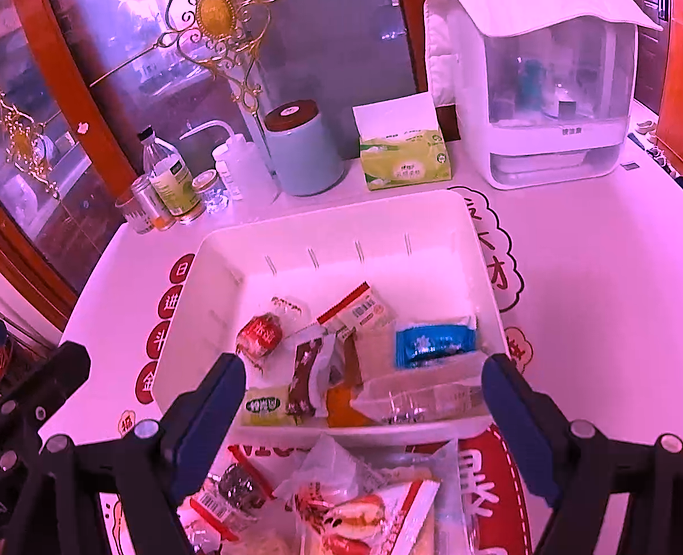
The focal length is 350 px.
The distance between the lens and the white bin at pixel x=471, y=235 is twelve inches.
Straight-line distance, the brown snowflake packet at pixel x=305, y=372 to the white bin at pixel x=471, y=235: eight inches.
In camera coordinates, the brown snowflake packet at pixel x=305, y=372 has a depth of twelve inches.
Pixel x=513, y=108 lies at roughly fourteen inches from the camera.
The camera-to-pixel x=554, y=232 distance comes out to fifteen inches.
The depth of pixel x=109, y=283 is twenty-three inches.
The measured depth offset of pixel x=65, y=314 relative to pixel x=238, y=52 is twenty-three inches.
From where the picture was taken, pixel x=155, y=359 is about seventeen inches away.
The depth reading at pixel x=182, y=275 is twenty inches.
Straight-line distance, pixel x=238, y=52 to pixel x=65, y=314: forty-eight inches.
